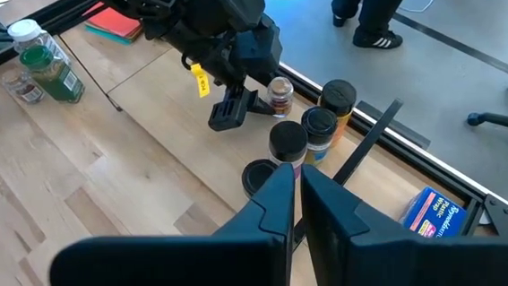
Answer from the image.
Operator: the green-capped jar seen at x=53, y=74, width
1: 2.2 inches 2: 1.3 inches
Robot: 1
